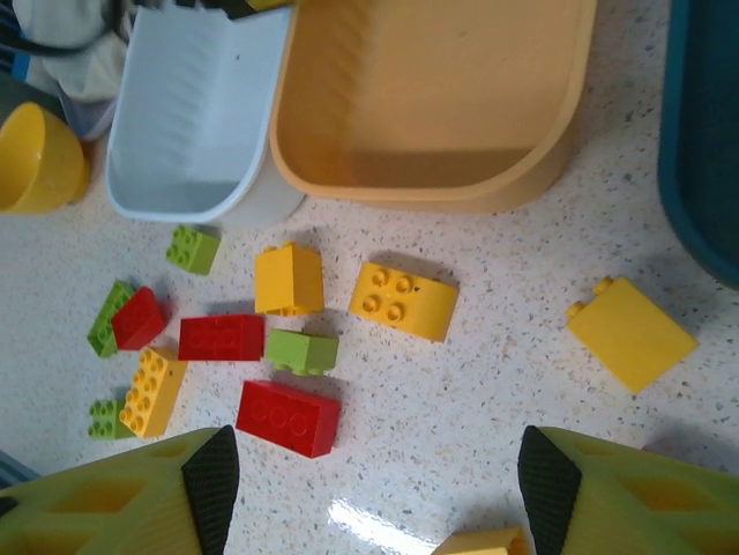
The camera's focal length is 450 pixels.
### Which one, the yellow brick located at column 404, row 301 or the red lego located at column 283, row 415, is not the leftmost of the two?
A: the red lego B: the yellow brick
B

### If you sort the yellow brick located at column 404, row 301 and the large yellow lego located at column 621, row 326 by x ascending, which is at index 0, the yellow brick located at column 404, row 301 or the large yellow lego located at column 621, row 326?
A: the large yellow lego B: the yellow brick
B

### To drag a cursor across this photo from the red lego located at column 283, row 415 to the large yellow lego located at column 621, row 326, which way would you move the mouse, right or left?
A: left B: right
B

